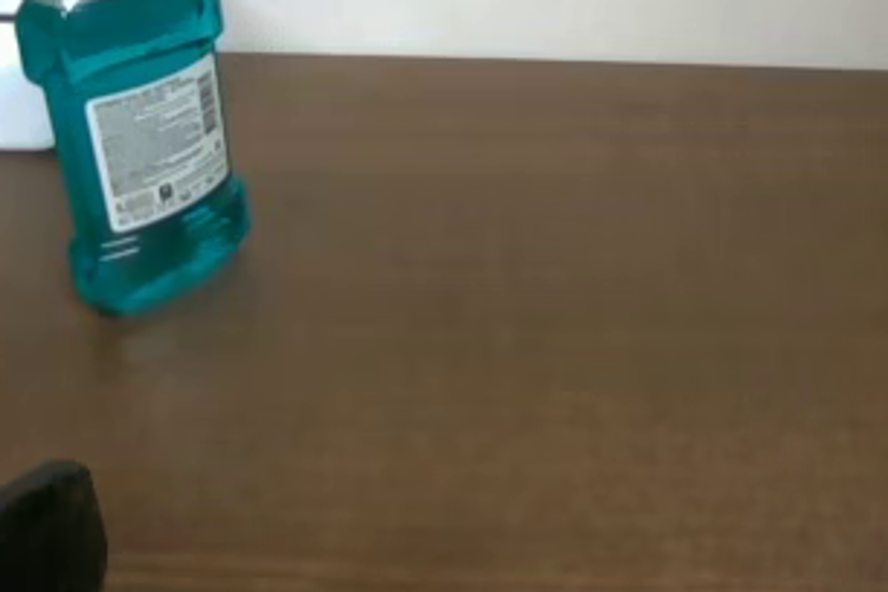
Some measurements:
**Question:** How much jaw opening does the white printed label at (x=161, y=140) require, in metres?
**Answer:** 0.051 metres

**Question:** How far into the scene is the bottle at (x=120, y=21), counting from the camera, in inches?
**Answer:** 13.1 inches

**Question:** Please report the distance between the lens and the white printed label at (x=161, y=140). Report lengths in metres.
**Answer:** 0.363 metres

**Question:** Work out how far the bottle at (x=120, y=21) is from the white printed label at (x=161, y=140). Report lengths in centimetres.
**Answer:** 5.1 centimetres

